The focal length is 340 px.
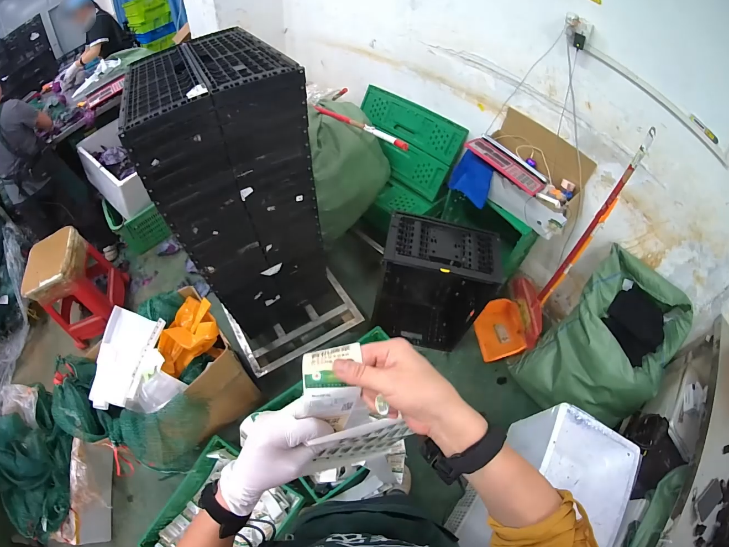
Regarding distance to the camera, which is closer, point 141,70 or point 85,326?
point 141,70

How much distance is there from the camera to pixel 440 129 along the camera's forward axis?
1480 mm

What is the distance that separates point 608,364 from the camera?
992mm

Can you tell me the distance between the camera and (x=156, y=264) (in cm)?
176.0

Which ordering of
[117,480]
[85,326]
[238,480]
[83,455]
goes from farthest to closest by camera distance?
[85,326] > [117,480] > [83,455] > [238,480]

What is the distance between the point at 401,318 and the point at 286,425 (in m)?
1.376

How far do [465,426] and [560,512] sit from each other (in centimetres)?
15.4

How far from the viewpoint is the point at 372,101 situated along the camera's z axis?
64.77 inches

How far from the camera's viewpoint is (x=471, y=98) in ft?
4.269

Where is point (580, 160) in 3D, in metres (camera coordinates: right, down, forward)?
(0.826, -0.449, 1.054)

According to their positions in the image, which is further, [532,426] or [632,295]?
[632,295]

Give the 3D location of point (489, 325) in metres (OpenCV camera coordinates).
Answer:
(0.640, 0.251, 1.630)

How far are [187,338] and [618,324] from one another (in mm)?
1628

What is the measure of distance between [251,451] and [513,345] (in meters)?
1.567

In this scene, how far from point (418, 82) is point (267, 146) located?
42.79 inches

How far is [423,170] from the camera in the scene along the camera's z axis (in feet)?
5.354

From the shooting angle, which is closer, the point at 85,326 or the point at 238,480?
the point at 238,480

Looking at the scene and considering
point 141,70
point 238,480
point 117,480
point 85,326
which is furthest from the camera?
point 85,326

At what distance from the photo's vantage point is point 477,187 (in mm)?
1255

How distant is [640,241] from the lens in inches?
41.57

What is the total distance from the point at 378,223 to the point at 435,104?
717mm

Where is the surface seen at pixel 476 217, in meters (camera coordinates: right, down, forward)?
(0.578, -0.293, 1.670)

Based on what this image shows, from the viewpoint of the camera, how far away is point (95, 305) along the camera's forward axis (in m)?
1.264
